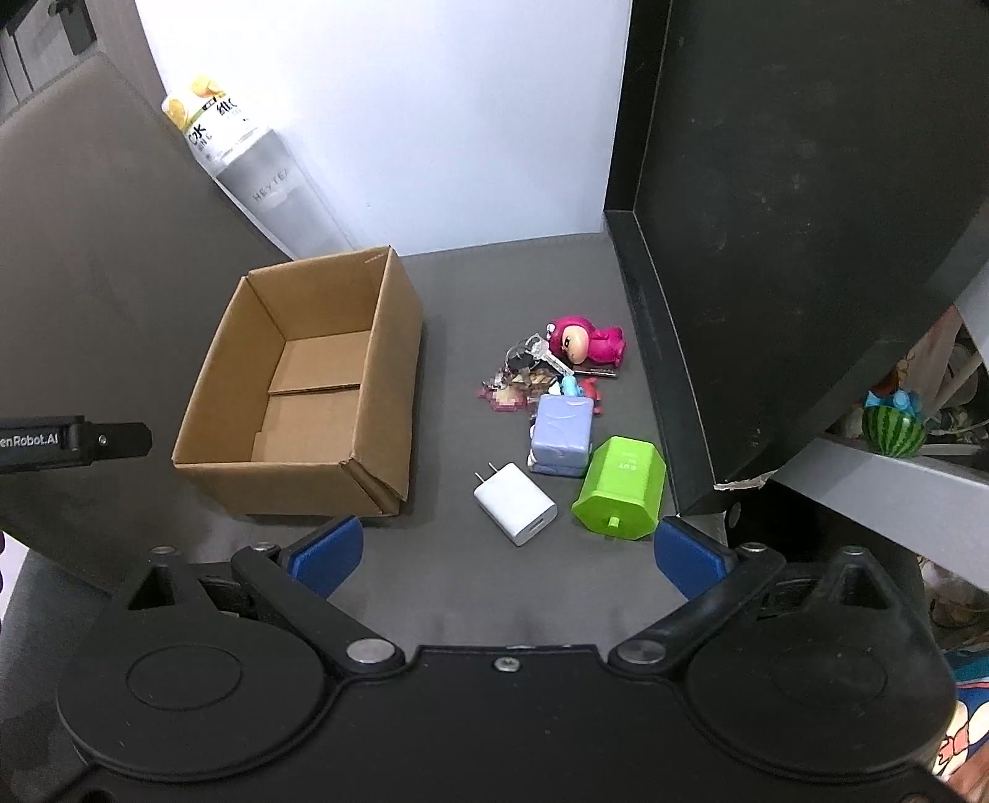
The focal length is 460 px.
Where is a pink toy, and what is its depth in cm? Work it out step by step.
Position in the image: (575, 341)
Endpoints: (551, 335), (623, 350)
Size in pixels = sqrt((623 - 551)**2 + (350 - 335)**2) = 74 px
Physical size ~ 6.3 cm
Distance = focal length * physical size / size in pixels = 460 * 6.3 / 74 = 39.2 cm
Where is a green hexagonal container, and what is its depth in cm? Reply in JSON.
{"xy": [619, 497], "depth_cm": 27.2}
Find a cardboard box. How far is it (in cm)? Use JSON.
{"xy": [297, 419], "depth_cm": 39.0}
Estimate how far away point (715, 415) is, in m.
0.34
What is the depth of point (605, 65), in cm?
32.0
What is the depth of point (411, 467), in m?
0.37
